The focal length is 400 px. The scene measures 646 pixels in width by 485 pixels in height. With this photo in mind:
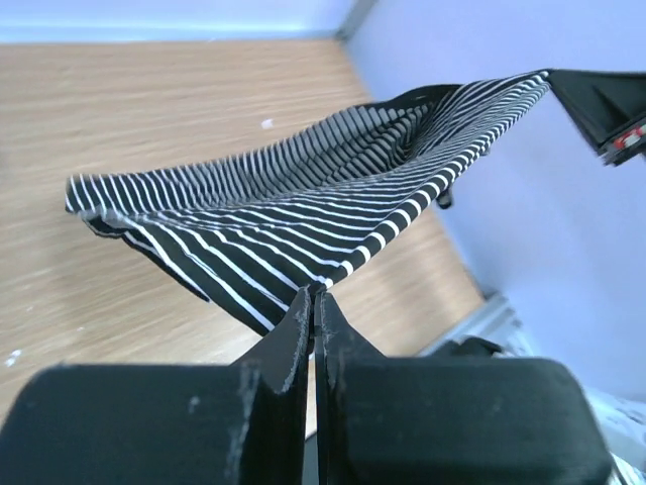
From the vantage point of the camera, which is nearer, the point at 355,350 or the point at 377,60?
the point at 355,350

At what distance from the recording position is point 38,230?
499 millimetres

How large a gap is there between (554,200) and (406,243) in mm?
286

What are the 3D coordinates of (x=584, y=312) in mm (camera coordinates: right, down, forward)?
(510, 133, 766)

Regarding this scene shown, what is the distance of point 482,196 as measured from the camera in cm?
84.5

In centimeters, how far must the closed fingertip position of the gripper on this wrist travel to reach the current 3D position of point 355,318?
55.0

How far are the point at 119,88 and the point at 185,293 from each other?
346 millimetres

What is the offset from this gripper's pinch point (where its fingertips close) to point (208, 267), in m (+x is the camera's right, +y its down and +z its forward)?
(-0.059, -0.006, 0.064)

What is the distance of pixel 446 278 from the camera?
2.704 feet

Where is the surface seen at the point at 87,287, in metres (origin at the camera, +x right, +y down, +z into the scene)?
(-0.303, 0.055, 0.503)

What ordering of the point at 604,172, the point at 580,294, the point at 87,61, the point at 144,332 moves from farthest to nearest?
the point at 580,294
the point at 604,172
the point at 87,61
the point at 144,332

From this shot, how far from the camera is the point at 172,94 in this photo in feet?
2.181

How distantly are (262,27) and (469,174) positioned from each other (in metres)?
0.534

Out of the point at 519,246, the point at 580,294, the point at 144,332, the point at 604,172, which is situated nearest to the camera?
the point at 144,332

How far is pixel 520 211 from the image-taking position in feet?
2.614

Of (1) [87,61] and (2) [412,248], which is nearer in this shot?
(1) [87,61]

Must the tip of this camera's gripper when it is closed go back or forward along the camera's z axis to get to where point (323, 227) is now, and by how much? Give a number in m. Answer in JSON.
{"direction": "forward", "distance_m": 0.081}

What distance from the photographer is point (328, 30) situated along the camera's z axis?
0.932 m

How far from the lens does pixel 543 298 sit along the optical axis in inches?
32.41

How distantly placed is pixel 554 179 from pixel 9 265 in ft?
2.807

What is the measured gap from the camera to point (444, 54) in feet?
2.637

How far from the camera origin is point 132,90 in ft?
2.071

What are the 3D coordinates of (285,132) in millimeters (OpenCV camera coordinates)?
(-74, -213, 754)

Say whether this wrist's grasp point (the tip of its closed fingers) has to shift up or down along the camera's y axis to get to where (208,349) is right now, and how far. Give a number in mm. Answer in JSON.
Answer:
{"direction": "down", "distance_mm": 126}

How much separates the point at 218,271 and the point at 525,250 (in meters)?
0.769

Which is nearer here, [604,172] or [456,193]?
[604,172]

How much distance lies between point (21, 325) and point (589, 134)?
63.0cm
